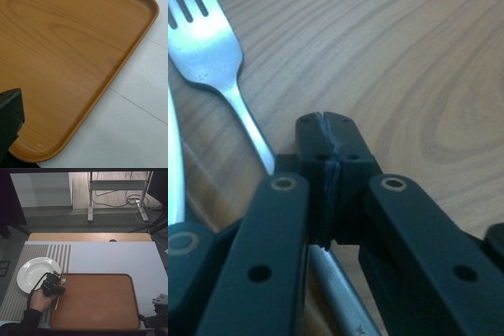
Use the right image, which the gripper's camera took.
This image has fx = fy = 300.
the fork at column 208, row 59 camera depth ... 100 mm
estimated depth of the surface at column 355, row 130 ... 97 mm
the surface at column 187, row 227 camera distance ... 67 mm
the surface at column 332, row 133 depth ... 94 mm
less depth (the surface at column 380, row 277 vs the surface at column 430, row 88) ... The surface at column 380, row 277
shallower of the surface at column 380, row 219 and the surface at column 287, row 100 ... The surface at column 380, row 219
